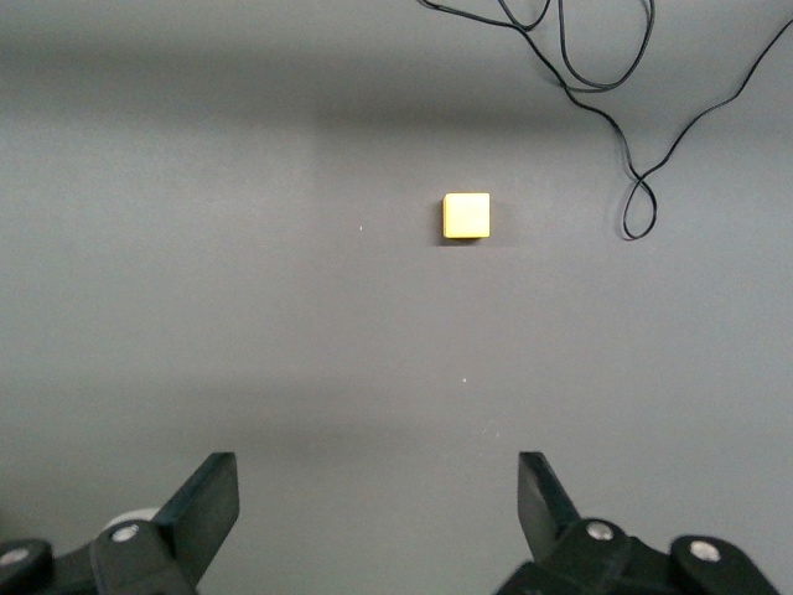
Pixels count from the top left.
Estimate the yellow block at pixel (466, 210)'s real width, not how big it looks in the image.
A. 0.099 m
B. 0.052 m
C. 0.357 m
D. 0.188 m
B

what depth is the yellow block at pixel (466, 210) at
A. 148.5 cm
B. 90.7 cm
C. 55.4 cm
C

